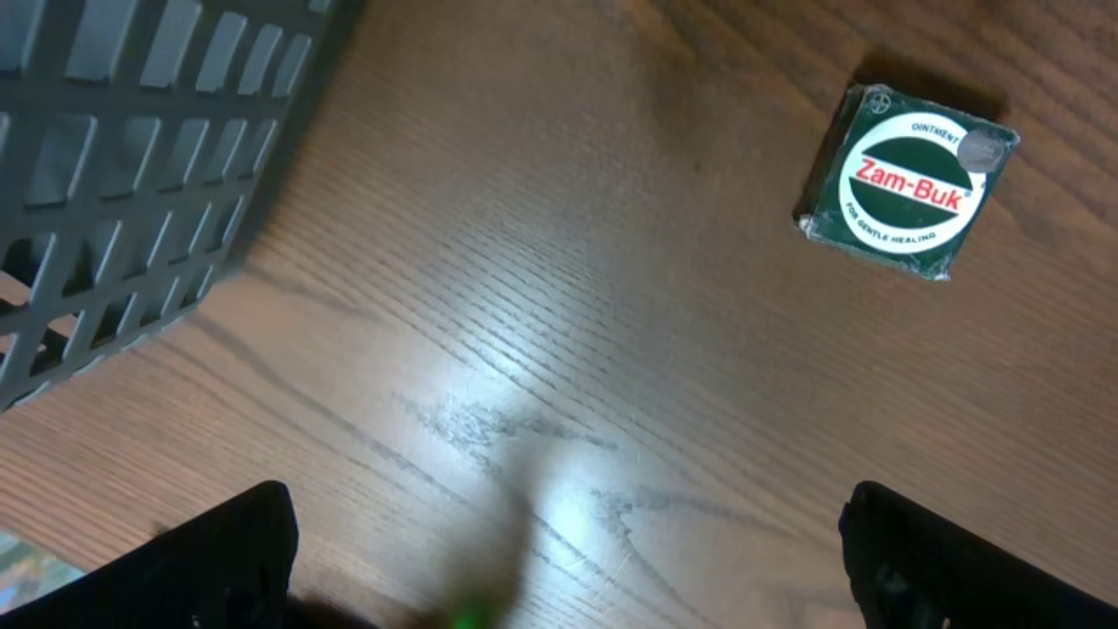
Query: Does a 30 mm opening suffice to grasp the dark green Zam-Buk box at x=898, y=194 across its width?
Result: No
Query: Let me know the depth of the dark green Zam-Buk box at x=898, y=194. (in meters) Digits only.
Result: 0.230
